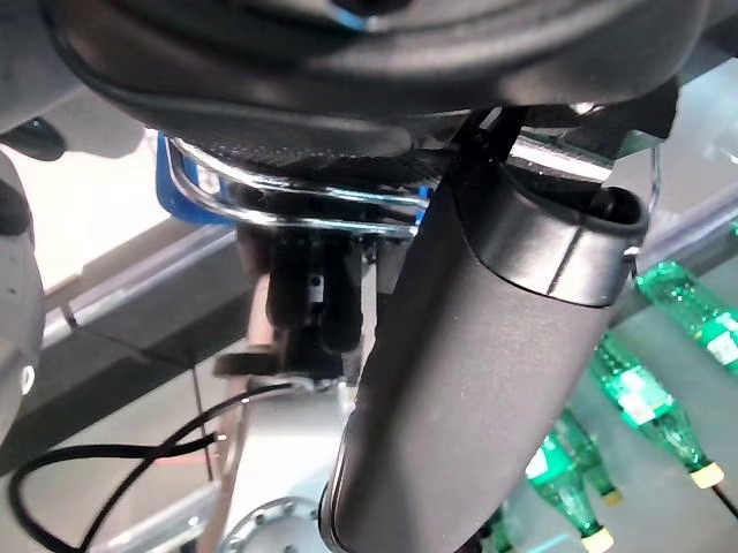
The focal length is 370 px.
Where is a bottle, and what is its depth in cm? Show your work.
Pixel: (649, 408)
Opposite edges: (638, 430), (673, 397)
Size in the image = √((673 − 638)² + (430 − 397)²) = 48 px
Actual size ≈ 5.7 cm
Distance = focal length × actual size / size in the image = 370 × 5.7 / 48 = 43.9 cm
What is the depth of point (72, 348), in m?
0.71
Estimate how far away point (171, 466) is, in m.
0.78
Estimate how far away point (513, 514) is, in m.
0.63
